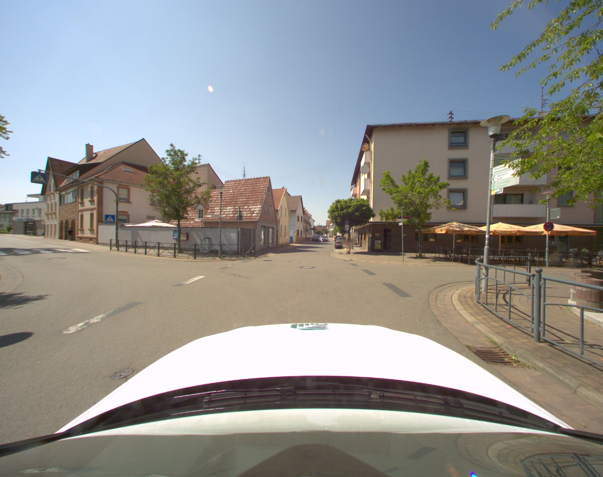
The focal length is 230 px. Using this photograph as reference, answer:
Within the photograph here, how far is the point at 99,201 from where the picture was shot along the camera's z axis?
25724 mm

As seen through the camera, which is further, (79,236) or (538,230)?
(79,236)

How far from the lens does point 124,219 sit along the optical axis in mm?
27756

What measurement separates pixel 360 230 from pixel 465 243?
1478cm

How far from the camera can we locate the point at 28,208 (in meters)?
55.7

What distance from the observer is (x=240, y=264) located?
39.0 ft

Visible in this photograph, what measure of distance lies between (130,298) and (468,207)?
25.5 meters

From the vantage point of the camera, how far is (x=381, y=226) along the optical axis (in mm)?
22413

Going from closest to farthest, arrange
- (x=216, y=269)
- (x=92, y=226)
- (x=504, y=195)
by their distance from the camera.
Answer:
1. (x=216, y=269)
2. (x=504, y=195)
3. (x=92, y=226)

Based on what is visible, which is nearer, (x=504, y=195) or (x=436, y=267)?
(x=436, y=267)

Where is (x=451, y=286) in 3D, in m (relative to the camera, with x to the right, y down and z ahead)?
(4.78, 1.51, 7.25)

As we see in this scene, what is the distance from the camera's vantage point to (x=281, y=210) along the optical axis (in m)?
30.4

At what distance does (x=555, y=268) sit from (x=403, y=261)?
8.53 metres

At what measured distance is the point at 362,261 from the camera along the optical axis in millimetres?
15848

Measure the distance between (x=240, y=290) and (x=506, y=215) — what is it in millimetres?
24475

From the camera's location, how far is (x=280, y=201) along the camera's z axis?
95.8 ft

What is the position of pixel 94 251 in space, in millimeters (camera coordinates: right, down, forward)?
(-16681, 1056, 18916)

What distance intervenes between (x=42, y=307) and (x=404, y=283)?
9258 mm

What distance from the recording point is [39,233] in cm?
4634

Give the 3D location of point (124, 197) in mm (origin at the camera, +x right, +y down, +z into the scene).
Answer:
(-21008, -4844, 27720)

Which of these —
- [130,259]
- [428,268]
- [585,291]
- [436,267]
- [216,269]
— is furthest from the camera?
[130,259]

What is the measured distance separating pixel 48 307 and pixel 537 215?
30.2 m

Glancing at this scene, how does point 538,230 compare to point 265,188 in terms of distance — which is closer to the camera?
point 538,230
